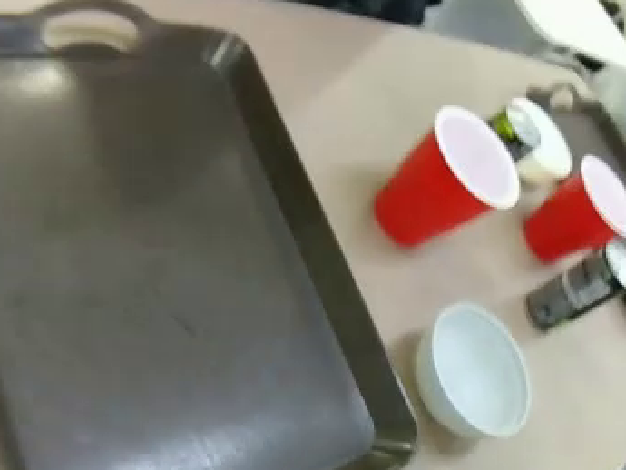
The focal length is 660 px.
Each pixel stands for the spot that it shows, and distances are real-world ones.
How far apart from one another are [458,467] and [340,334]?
0.16 metres

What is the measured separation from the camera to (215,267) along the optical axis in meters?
0.48

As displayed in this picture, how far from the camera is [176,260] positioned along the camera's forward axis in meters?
0.47

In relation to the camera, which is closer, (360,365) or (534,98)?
(360,365)

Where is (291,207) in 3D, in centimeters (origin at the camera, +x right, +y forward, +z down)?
(-1.8, 53.8, -2.2)

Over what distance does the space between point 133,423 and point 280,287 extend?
0.551ft

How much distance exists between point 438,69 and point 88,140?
1.767 feet

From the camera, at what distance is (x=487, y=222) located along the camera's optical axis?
73.4cm

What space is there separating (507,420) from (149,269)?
0.33 metres

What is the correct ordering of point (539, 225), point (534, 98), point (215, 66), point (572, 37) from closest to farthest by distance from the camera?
point (215, 66)
point (539, 225)
point (534, 98)
point (572, 37)

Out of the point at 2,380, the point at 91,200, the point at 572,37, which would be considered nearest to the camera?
the point at 2,380

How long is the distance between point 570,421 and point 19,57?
2.075 feet

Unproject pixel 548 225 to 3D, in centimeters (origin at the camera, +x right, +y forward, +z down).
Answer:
(27.3, 73.1, -1.3)

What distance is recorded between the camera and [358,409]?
0.49 meters

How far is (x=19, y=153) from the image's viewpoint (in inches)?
16.62

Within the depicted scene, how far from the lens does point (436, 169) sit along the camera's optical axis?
0.53 meters

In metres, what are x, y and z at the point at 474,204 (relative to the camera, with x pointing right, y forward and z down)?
(0.132, 0.530, -0.026)

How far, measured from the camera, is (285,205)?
54.2cm

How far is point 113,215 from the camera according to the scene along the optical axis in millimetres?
451

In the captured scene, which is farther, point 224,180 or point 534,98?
point 534,98

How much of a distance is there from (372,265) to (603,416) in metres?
0.35

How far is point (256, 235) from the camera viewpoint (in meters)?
0.52

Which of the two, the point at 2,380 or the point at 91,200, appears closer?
the point at 2,380
